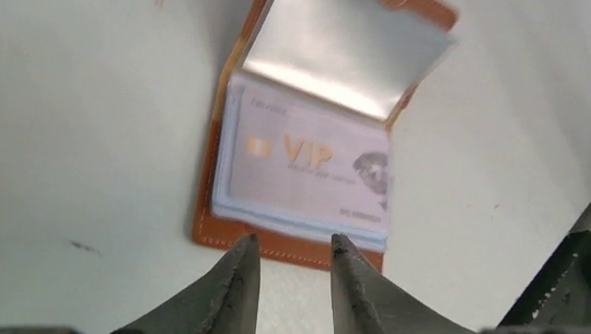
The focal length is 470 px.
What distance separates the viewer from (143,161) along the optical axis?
0.660 ft

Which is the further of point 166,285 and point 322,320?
point 322,320

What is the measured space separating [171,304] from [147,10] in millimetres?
168

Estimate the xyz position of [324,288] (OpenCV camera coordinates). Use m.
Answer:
(0.014, 0.060, 0.229)

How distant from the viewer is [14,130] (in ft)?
0.590

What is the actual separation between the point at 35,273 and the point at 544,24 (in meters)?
0.402

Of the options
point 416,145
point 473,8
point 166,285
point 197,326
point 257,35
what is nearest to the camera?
point 197,326

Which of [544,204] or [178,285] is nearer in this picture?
[178,285]

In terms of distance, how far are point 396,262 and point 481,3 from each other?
21.3cm

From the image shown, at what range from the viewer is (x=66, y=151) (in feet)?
0.614

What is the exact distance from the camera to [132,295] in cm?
18.6

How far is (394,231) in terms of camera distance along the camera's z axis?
25.9cm

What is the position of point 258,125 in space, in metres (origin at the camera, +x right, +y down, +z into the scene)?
(-0.017, -0.019, 0.222)

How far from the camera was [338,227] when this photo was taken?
230 mm

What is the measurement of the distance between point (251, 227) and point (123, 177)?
0.058 meters

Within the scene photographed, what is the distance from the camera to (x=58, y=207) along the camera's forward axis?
0.180 meters

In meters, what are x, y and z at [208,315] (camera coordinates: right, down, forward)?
(-0.016, 0.027, 0.083)

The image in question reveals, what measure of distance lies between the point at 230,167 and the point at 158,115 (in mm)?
39

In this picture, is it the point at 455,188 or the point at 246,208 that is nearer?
the point at 246,208

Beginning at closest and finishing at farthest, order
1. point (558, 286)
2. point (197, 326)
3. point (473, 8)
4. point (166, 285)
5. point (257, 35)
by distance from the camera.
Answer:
1. point (197, 326)
2. point (166, 285)
3. point (257, 35)
4. point (558, 286)
5. point (473, 8)

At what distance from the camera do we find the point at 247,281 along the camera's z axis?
0.109 meters

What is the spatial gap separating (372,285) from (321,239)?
127 millimetres

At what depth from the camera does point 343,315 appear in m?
0.100
